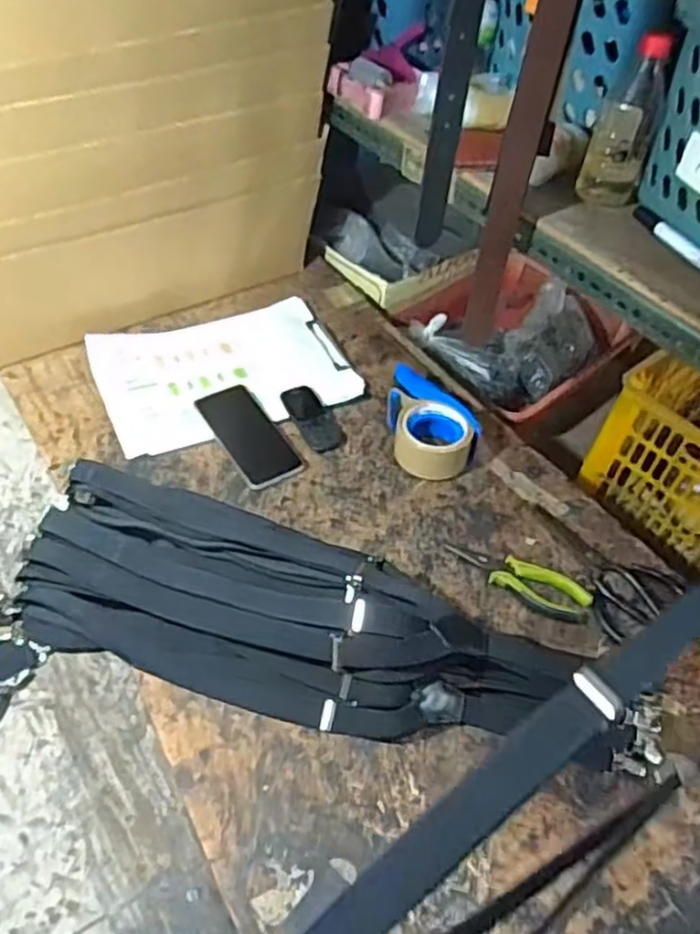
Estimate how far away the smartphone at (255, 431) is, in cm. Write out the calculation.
Edges: (219, 391), (280, 481)
True size parallel to the image plane ~ 13.9 cm
Size in pixels = sqrt((280 - 219)**2 + (481 - 391)**2) = 109 px
Focal length ~ 730 px
Depth = focal length * true size / size in pixels = 730 * 13.9 / 109 = 93.1 cm
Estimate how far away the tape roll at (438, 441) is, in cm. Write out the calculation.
Edges: (393, 440), (473, 440)
True size parallel to the image plane ~ 10.3 cm
Size in pixels = 473 - 393 = 80 px
Depth = focal length * true size / size in pixels = 730 * 10.3 / 80 = 94.0 cm
